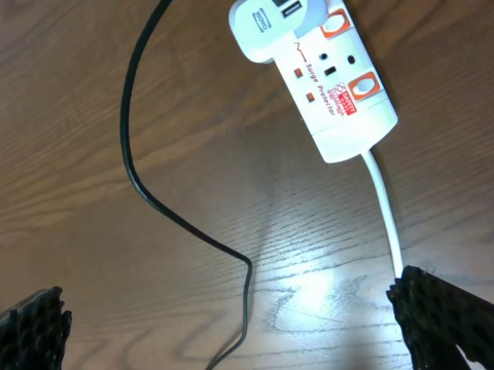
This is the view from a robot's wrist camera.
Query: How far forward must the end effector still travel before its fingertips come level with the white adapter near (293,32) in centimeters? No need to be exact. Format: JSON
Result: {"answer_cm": 19}
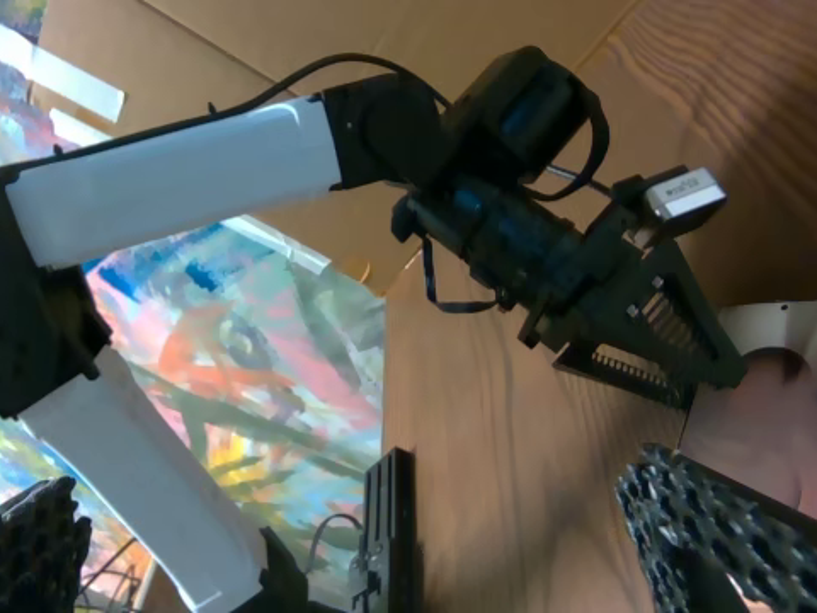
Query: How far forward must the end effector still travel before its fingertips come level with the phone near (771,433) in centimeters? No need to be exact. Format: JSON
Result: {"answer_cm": 15}
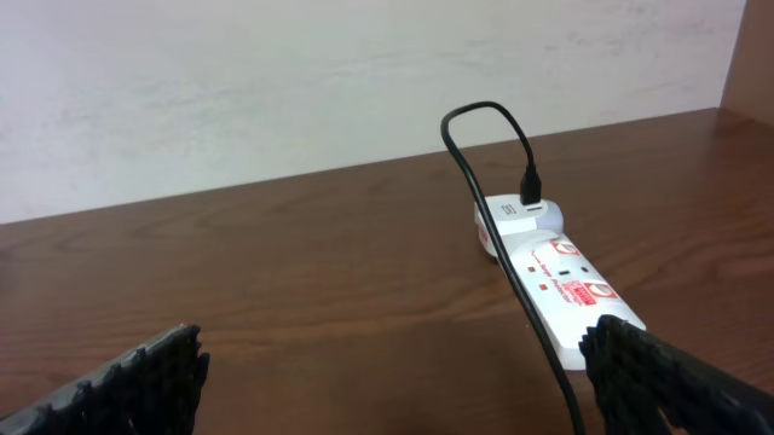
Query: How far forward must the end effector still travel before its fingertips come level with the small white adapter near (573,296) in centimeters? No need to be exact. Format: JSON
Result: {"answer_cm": 17}
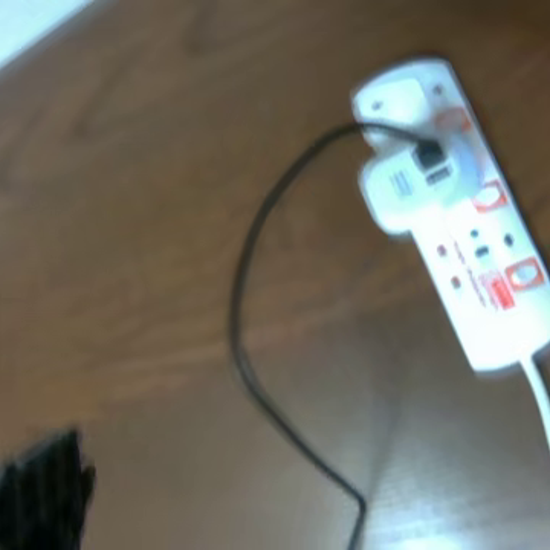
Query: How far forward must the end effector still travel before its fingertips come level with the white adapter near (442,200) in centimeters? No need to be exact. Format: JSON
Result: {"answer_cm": 21}
